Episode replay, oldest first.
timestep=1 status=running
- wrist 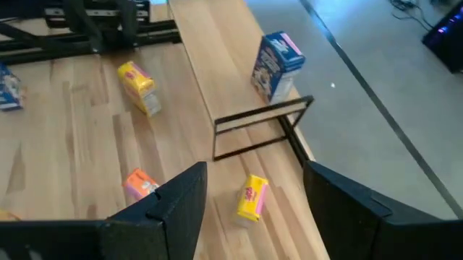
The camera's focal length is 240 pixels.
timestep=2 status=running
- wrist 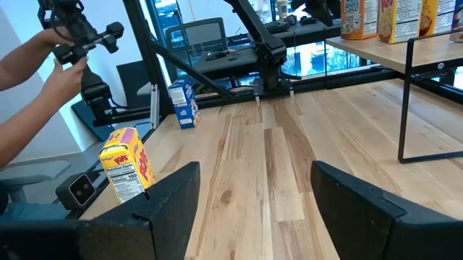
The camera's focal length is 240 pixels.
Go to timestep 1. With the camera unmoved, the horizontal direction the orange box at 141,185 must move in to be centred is right.
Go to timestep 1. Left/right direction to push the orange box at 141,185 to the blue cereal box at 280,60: right.
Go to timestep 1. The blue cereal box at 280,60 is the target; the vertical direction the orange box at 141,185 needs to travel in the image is up.
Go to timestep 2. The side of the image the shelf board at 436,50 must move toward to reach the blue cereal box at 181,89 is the left.
